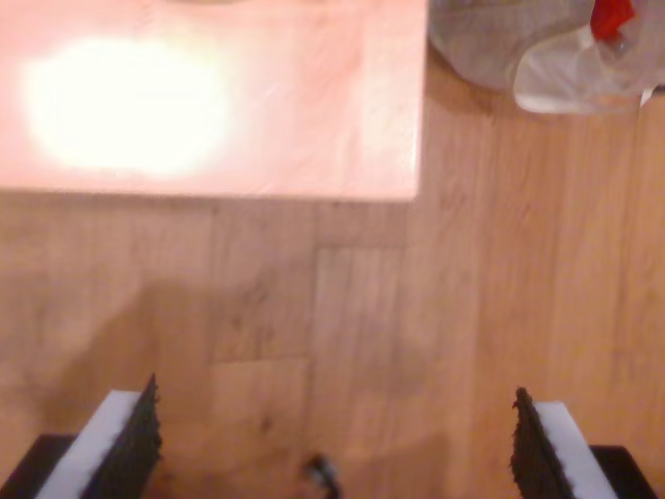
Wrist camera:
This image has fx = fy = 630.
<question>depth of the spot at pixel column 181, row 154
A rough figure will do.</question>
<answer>0.32 m</answer>
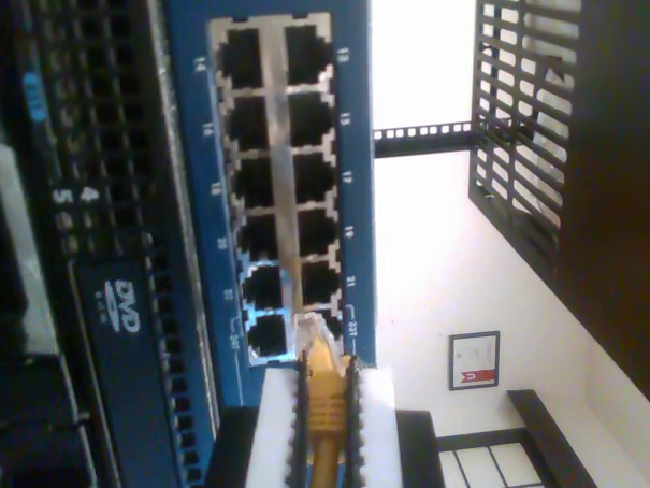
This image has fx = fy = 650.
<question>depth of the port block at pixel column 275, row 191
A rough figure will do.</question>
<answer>0.16 m</answer>
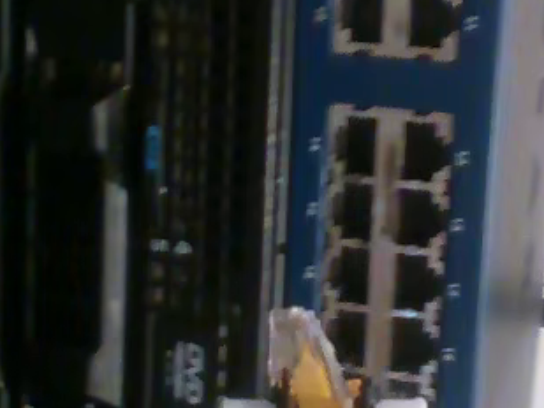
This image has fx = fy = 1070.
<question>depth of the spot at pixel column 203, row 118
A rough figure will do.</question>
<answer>0.22 m</answer>
